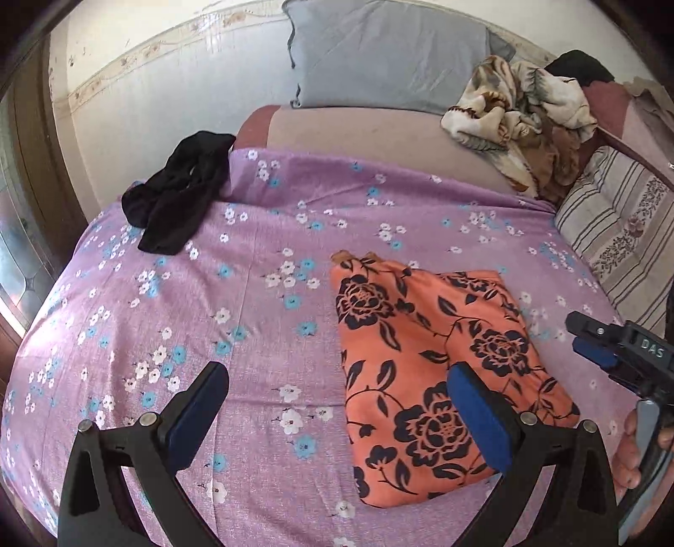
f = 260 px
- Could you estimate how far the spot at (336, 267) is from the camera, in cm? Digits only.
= 32.0
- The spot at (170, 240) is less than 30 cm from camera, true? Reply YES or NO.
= NO
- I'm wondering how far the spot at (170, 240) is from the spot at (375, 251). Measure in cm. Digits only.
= 39.2
